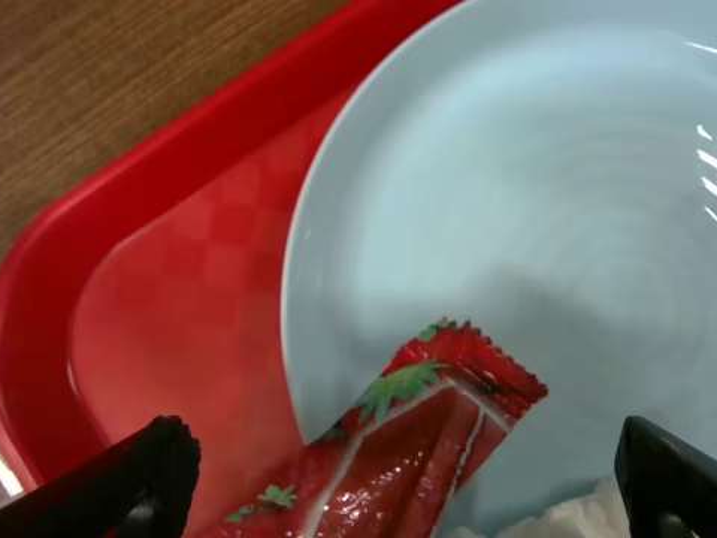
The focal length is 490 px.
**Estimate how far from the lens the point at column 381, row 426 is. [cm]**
9.4

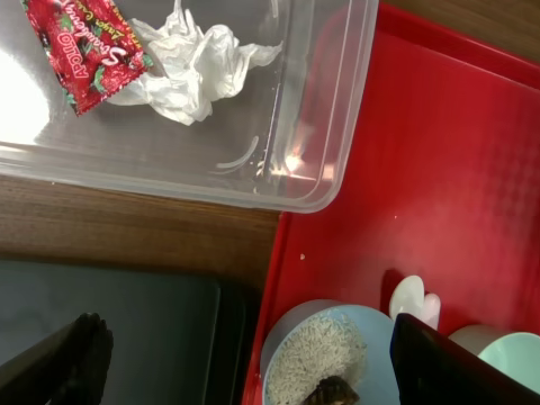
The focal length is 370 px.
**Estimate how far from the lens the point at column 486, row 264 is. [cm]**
35.7

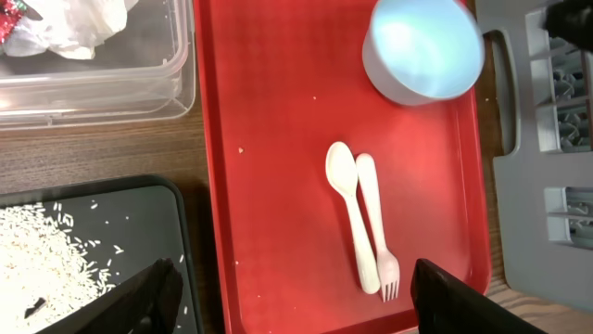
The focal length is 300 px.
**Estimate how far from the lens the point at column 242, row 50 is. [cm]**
28.3

